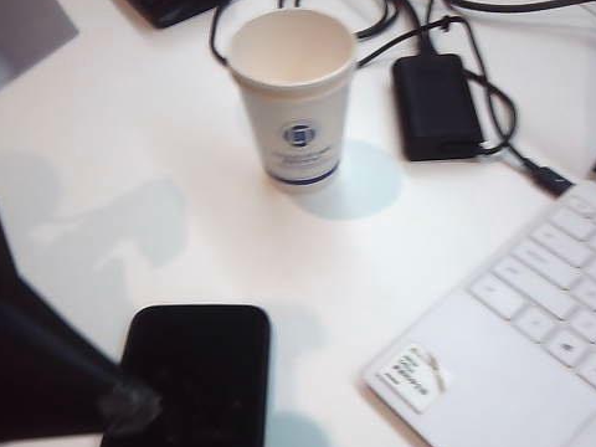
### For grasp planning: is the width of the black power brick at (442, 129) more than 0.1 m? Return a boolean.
false

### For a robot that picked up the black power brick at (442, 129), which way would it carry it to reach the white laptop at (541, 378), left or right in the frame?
right

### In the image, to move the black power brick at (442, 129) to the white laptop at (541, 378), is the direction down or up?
down

